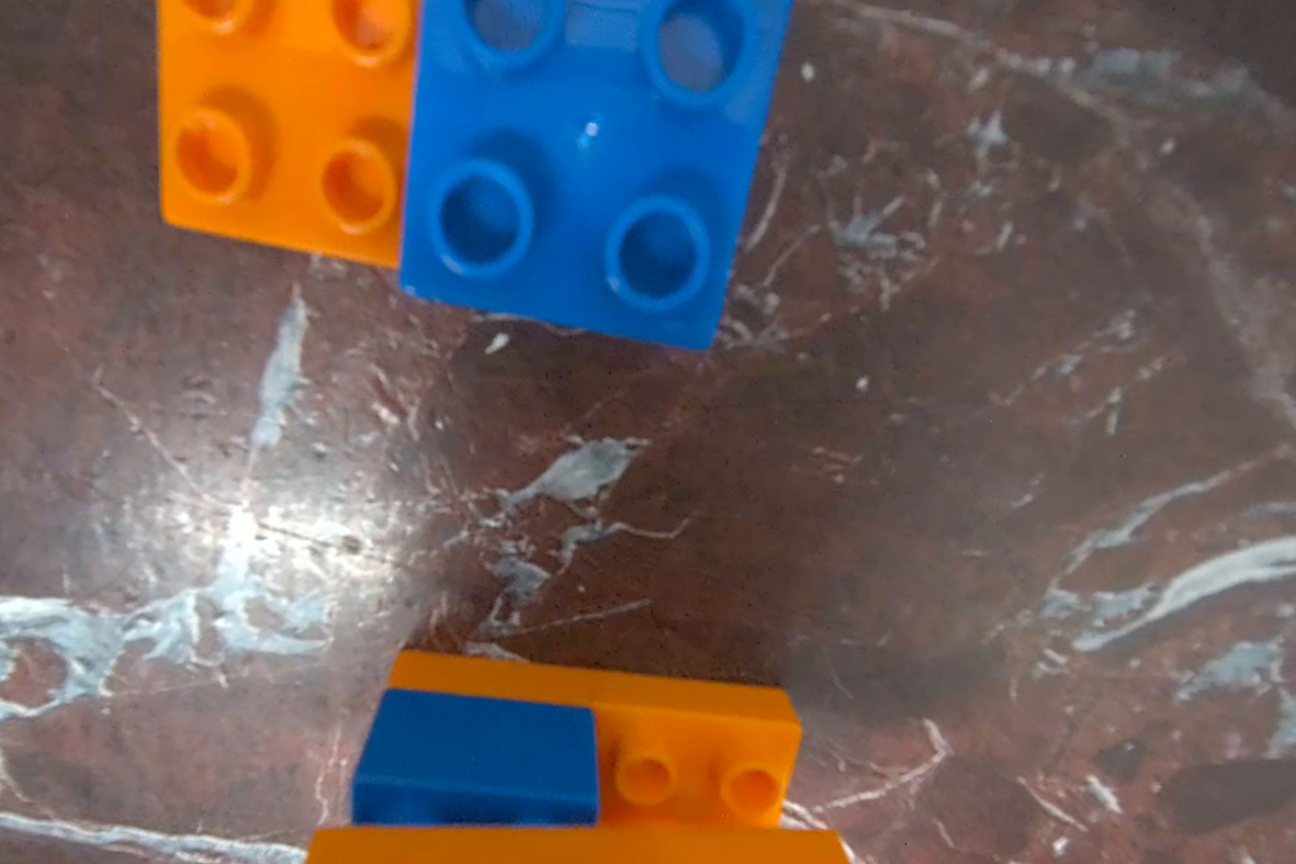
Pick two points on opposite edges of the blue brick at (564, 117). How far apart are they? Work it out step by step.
Actual size ≈ 3.1 cm
Edge pixels: (417, 86), (756, 158)
Apparent size = √((756 - 417)² + (158 - 86)²) = 347 px
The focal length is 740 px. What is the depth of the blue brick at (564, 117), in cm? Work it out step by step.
Depth = focal length × actual size / apparent size = 740 × 3.1 / 347 = 6.6 cm
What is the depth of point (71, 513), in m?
0.11
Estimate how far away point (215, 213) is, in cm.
8.7
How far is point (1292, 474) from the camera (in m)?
0.11
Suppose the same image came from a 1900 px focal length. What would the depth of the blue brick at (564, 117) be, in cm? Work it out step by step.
Depth = focal length × actual size / apparent size = 1900 × 3.1 / 347 = 17.0 cm
